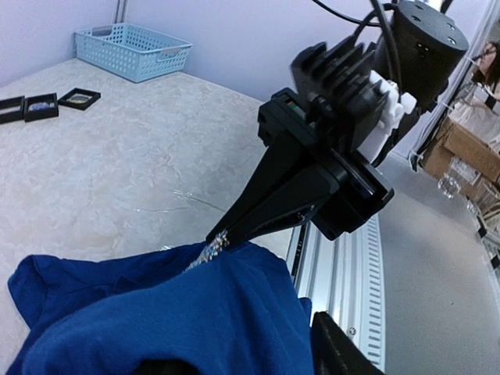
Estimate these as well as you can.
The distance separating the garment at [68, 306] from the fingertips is 20.4 cm.
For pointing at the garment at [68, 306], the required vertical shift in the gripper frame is down.
